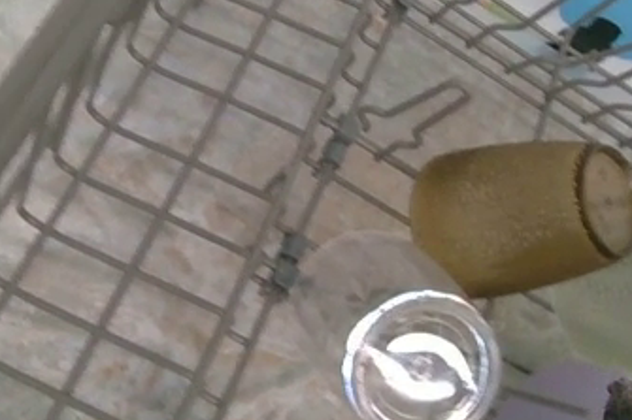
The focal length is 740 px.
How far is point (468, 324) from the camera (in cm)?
26.6
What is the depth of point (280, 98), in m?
0.422
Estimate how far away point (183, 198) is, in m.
0.381
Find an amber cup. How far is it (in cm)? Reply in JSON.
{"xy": [519, 215], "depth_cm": 30.9}
